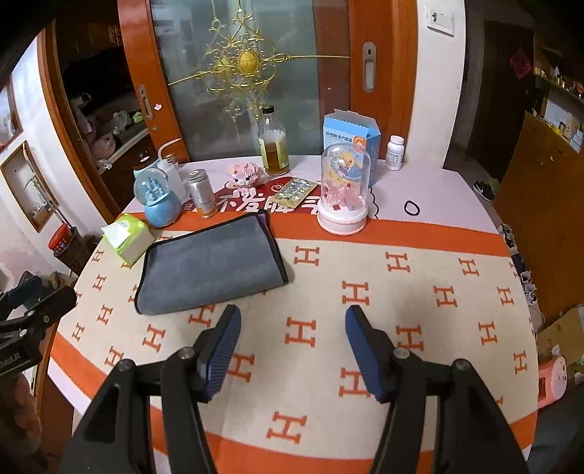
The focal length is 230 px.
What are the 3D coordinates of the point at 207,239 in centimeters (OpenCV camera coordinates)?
(-18.0, -2.4, 45.0)

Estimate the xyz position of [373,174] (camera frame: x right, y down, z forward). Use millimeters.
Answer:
(226, -212, 573)

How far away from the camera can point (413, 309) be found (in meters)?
0.33

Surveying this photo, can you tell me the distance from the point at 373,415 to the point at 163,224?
59.1 cm

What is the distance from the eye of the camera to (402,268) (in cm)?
37.9

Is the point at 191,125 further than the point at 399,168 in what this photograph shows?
Yes

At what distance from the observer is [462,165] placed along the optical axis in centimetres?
201.1

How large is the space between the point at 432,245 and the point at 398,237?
80 millimetres

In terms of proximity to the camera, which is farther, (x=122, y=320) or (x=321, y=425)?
(x=122, y=320)

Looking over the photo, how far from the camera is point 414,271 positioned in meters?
0.37

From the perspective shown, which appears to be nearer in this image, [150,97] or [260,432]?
[260,432]

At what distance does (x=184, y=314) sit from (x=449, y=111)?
0.88 meters

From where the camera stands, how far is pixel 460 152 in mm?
2240

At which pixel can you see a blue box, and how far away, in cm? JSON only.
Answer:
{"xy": [350, 135], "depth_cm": 43.4}

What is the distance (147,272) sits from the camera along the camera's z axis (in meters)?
0.40

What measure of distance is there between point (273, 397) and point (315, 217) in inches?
14.29

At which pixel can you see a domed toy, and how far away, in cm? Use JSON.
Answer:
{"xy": [343, 190], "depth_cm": 38.5}

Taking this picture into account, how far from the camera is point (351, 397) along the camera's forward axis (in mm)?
253

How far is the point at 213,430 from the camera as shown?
22.8 centimetres

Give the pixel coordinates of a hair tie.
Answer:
(412, 208)
